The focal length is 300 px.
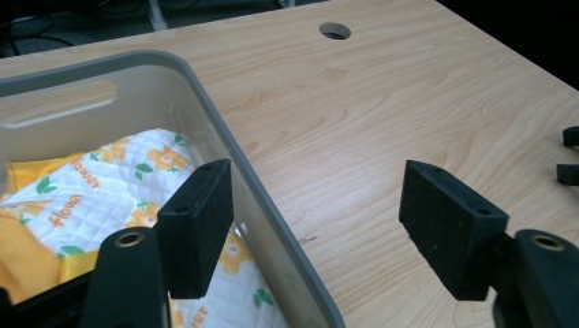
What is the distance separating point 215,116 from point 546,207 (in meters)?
0.332

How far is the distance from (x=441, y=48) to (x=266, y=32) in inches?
10.59

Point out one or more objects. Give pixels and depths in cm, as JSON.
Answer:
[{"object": "yellow cloth", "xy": [26, 260], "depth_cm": 16.6}]

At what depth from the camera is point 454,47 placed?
46.0cm

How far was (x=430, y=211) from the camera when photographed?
8.4 cm

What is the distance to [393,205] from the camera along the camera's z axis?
10.95 inches

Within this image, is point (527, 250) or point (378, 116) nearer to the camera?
point (527, 250)

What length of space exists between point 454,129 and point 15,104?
1.361 ft

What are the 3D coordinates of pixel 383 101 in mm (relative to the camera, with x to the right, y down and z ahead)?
(115, -77, 365)

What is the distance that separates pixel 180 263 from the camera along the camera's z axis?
72 millimetres

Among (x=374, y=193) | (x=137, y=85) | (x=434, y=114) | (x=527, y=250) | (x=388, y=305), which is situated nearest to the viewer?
(x=527, y=250)

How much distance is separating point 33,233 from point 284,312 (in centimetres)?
16.0

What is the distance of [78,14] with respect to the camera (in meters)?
1.528

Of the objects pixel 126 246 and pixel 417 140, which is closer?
pixel 126 246

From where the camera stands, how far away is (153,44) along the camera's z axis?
385mm

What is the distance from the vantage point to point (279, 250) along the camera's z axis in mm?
176

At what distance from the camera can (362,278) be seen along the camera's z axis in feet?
0.773

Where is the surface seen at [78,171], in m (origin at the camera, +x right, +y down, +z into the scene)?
(-0.156, 0.005, 0.218)
